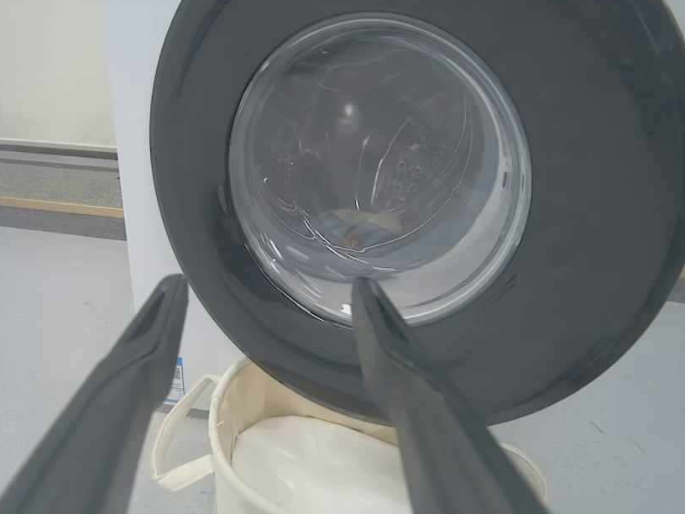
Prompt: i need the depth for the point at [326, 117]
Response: I'd estimate 18.3 inches.

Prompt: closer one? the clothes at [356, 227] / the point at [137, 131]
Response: The point at [137, 131] is in front.

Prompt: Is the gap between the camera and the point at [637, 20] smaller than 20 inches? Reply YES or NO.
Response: YES

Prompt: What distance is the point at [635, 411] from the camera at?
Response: Estimated at 35.0 inches.

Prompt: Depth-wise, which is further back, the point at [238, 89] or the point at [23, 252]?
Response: The point at [23, 252].

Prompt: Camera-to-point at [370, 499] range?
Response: I'd say 20.8 inches.

